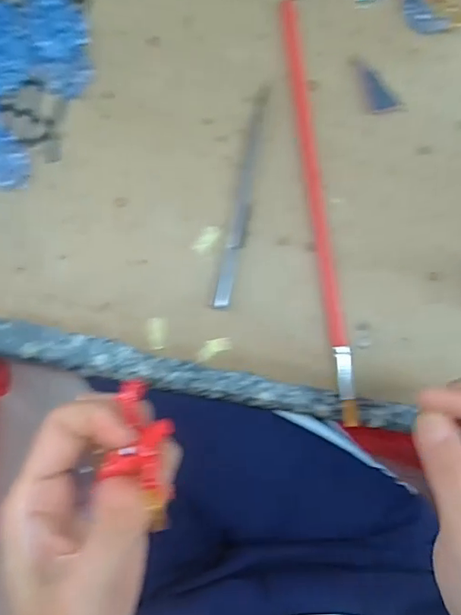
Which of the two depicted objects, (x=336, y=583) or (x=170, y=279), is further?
(x=336, y=583)

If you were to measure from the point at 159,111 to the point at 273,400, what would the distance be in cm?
18.9

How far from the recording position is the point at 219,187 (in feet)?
1.08

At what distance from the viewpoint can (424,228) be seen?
34.0 cm

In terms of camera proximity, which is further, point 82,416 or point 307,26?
point 307,26

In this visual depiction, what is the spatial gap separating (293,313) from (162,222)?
97 mm

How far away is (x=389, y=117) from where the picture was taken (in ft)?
1.13

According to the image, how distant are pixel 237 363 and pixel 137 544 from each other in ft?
0.46

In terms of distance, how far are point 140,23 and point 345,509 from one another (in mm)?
368

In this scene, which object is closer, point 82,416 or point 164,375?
point 82,416

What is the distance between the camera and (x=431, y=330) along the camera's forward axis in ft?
1.10

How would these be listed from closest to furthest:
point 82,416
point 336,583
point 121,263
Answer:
point 82,416 < point 121,263 < point 336,583

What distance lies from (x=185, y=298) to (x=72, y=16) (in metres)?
0.17

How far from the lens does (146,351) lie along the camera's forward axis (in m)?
0.32

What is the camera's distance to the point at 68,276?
31.4cm

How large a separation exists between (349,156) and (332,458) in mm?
233

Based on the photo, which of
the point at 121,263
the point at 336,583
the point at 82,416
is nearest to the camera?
the point at 82,416

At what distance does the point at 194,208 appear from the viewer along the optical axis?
1.074 ft

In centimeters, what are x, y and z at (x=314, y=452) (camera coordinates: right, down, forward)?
(7.0, 12.1, 42.6)

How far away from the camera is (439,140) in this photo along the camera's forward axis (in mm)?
345

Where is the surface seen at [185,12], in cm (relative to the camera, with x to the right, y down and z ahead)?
(-2.7, -17.6, 33.5)

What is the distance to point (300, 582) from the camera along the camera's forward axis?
0.40 m

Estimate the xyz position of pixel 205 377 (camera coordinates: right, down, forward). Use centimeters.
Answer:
(-1.6, 4.4, 32.7)
